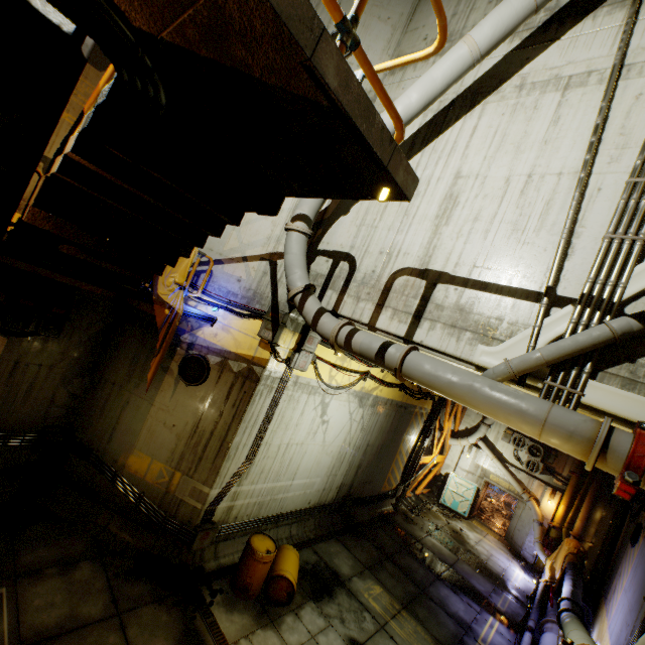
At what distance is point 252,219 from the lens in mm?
8477

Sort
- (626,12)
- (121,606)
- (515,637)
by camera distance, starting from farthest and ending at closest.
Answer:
1. (515,637)
2. (121,606)
3. (626,12)

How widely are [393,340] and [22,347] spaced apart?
8.37 meters

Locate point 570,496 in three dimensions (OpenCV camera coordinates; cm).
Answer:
(1289, 902, 1673)

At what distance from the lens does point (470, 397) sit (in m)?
4.46

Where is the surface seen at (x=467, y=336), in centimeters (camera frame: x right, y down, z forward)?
(236, 22, 527)

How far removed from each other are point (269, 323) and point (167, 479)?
187 inches

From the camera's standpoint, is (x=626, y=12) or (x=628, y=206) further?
(x=626, y=12)

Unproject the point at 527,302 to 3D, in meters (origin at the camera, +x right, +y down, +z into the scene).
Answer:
(3.10, -0.30, 4.88)

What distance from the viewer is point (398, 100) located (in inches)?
237

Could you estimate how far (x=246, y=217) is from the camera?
849 centimetres

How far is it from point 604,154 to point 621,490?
4.65 metres

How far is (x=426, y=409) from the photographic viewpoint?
650 inches

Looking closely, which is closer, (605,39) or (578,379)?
(578,379)

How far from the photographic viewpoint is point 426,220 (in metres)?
6.39

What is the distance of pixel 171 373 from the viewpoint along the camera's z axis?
8367 millimetres

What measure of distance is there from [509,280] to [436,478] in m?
19.9

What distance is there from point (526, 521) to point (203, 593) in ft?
59.3

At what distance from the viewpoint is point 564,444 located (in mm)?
3742

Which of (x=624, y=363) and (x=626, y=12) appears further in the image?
(x=626, y=12)

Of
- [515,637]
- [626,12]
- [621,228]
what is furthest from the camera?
[515,637]

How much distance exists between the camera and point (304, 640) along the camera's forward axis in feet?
24.7

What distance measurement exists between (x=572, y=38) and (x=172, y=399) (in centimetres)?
1111
